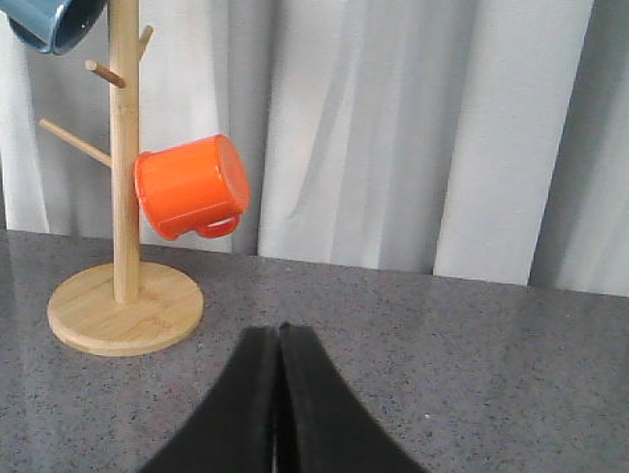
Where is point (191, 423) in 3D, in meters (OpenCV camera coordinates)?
(-0.015, 0.023, 0.081)

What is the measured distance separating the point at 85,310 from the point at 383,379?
0.256m

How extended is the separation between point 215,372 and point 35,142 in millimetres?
300

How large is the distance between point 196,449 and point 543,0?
1.817 feet

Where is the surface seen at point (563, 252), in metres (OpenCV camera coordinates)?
(0.253, 0.016, 0.687)

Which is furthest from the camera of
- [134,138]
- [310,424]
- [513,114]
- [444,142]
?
[444,142]

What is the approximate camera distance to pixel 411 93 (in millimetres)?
610

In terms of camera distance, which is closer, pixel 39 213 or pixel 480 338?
pixel 480 338

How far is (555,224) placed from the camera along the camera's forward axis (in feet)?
2.217

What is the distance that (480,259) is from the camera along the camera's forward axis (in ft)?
2.223

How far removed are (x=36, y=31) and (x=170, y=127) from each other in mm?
188

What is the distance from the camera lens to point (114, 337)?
1.711ft

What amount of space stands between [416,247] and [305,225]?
124 mm

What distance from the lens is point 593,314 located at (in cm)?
65.4

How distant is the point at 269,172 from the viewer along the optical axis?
0.650 m

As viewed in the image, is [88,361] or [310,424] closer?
[310,424]

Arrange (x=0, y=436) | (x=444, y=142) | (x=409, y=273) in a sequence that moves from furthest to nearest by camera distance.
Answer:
(x=409, y=273), (x=444, y=142), (x=0, y=436)

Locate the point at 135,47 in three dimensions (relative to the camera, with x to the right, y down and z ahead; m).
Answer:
(-0.131, -0.139, 0.468)

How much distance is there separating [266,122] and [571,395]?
360 millimetres

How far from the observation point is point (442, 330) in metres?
0.600

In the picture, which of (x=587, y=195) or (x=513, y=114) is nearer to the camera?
(x=513, y=114)

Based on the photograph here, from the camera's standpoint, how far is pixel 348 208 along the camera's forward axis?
25.71 inches

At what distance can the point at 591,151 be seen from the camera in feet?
2.075
